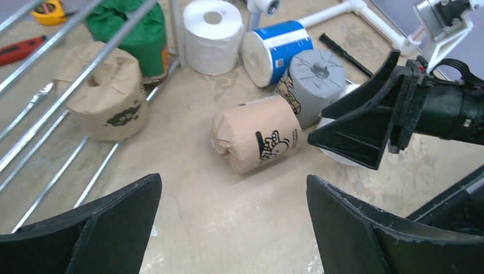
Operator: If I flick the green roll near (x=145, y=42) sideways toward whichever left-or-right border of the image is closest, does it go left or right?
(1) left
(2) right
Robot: 1
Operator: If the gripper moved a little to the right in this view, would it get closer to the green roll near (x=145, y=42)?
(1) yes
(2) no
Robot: 2
